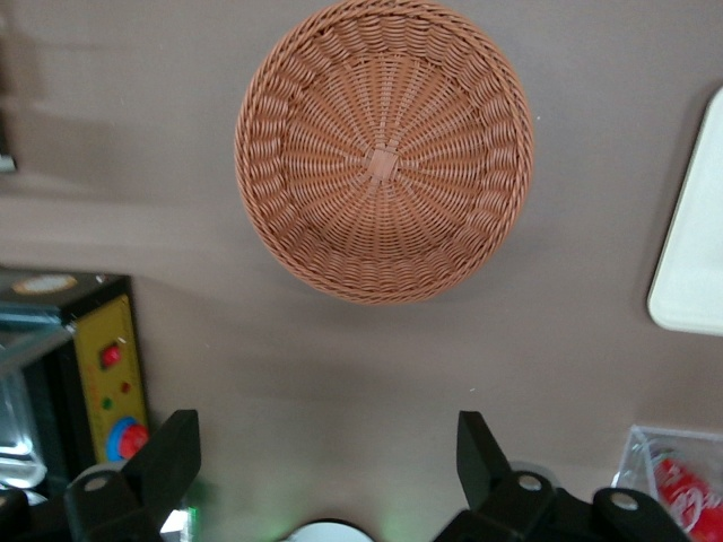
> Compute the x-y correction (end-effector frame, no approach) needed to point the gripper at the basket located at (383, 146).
Right: 34 mm, up: 139 mm.
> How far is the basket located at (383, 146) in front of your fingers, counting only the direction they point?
328 mm.
